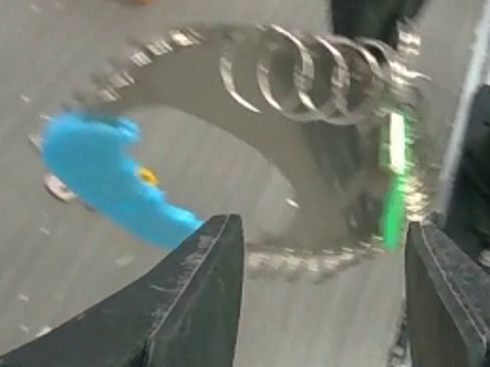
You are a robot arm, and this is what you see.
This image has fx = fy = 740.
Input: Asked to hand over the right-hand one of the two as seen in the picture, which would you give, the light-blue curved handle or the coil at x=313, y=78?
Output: the coil
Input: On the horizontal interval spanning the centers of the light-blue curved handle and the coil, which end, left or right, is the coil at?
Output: right
